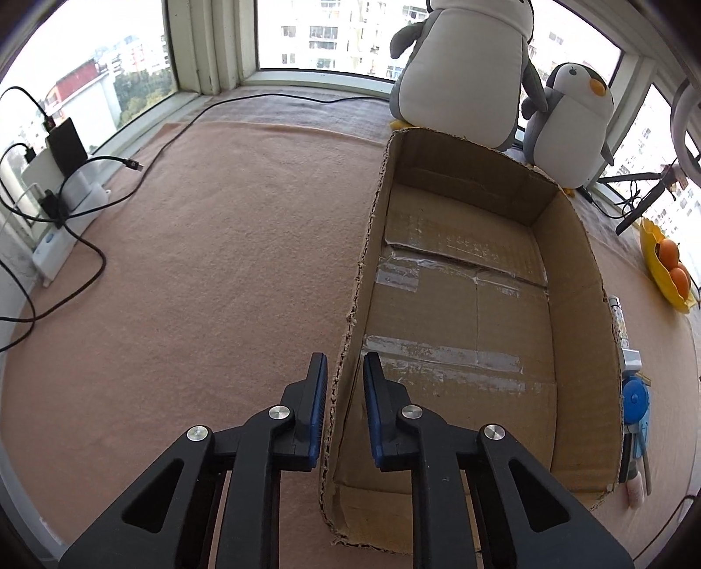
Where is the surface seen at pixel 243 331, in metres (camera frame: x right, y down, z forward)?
(-0.063, 0.025, 0.158)

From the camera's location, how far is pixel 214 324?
158 millimetres

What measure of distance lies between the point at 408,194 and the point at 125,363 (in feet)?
0.86

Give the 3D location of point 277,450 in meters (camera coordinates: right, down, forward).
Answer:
(-0.020, 0.046, 0.066)

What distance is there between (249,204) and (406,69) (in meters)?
0.26

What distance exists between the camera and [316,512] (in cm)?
10.9

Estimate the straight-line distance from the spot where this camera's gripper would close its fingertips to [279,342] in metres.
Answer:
0.05

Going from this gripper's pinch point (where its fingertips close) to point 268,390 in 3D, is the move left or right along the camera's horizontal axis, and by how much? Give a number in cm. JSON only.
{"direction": "left", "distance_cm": 4.4}

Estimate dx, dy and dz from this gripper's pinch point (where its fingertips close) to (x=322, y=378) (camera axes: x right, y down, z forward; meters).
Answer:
(-0.008, -0.002, -0.034)

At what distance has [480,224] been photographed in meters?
0.22

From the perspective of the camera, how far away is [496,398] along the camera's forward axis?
14.3cm

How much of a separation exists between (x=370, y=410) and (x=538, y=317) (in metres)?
0.17

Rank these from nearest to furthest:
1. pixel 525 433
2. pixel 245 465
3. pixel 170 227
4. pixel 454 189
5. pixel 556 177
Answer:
1. pixel 245 465
2. pixel 525 433
3. pixel 170 227
4. pixel 454 189
5. pixel 556 177

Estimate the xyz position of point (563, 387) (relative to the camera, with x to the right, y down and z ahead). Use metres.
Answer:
(0.159, 0.070, 0.140)

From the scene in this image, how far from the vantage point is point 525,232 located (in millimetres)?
221

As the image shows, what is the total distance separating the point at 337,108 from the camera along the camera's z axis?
0.33 meters

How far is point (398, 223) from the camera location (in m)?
0.20

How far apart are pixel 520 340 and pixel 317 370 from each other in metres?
0.15

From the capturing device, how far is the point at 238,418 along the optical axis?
0.13m

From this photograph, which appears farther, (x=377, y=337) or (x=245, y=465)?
(x=377, y=337)

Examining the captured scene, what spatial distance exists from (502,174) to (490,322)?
134mm

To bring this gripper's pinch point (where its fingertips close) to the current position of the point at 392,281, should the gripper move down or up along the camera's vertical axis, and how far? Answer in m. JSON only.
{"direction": "up", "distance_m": 0.042}

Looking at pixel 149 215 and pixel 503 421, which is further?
pixel 149 215

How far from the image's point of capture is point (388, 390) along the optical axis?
9.0cm

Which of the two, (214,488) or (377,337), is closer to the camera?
(214,488)

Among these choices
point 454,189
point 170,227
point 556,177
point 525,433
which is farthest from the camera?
point 556,177

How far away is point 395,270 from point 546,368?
13.9cm
